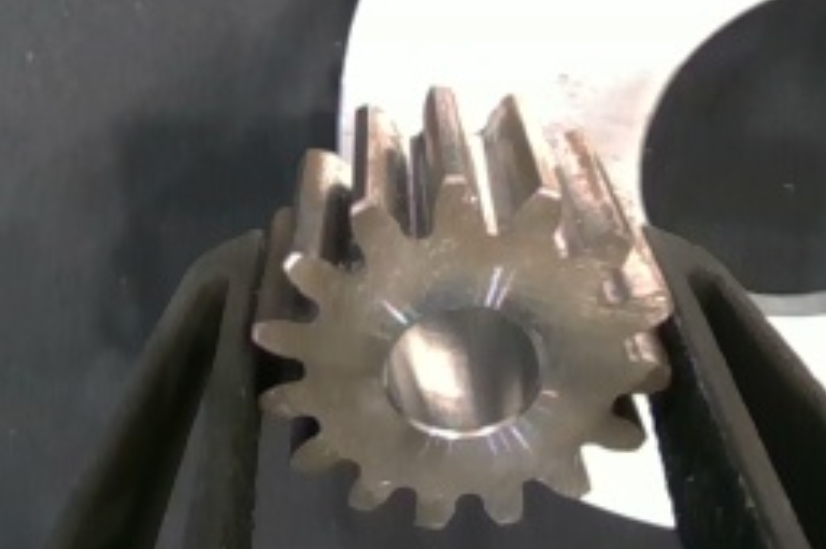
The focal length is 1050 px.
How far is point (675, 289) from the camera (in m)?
0.106
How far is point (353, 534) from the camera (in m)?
0.199
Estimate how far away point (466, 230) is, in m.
0.097
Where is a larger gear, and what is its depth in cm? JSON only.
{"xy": [459, 253], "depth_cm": 9.8}
